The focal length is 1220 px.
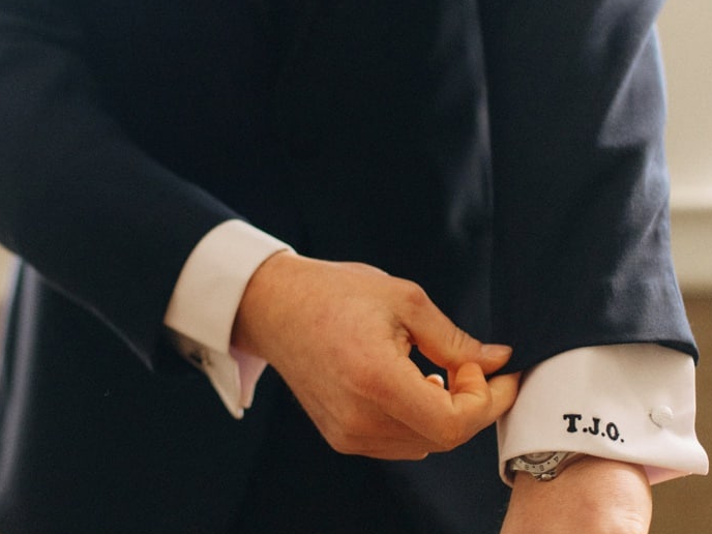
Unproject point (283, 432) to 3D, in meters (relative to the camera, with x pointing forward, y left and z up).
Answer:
(0.89, 0.05, -0.12)

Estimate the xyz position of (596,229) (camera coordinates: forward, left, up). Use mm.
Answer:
(697, -132, 22)

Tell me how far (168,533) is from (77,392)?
0.12m

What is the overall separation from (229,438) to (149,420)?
61 millimetres

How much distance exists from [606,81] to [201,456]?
38 centimetres

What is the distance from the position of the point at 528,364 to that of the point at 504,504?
7.7 inches

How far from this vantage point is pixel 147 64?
0.82 metres

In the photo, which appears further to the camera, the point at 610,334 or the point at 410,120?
the point at 410,120

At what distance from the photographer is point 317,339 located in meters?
0.68

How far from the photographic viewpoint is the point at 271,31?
2.66ft

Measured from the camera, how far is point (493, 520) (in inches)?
34.1

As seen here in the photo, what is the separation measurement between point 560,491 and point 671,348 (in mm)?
100

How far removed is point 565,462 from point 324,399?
138mm

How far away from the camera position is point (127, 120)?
84cm

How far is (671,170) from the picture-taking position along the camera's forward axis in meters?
1.42

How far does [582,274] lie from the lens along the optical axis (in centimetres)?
69

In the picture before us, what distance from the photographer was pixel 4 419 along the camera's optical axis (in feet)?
3.11

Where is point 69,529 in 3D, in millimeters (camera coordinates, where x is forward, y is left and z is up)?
(886, 210, -192)

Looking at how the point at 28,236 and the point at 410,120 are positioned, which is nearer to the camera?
the point at 28,236

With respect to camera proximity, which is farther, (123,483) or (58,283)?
(123,483)

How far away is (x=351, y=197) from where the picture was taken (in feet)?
2.81
